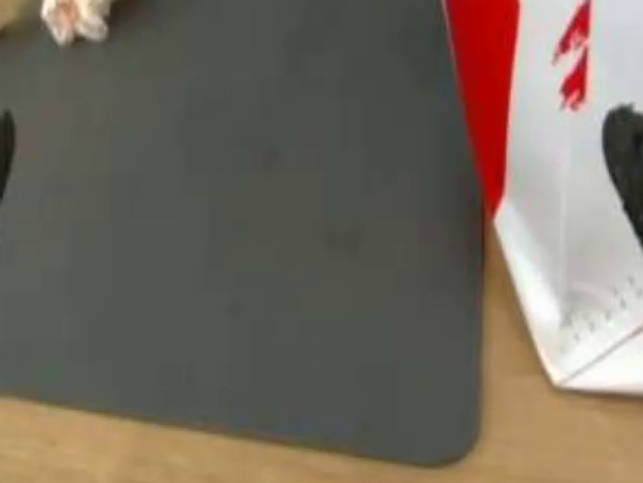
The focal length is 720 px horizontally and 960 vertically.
Measure the point at (322, 128) to the point at (129, 253), straight line. (Unit: millimetres)
103 millimetres.
Which has more distance from the camera: the point at (615, 82) or the point at (487, 43)?
The point at (487, 43).
depth of the point at (320, 260)
(Unit: millimetres)
272 millimetres.
Need to know the nearer one: the point at (322, 128) or the point at (129, 253).
The point at (129, 253).
Measure the point at (320, 260) to the point at (547, 86), straight line. (Unit: millimetres)
102 millimetres.
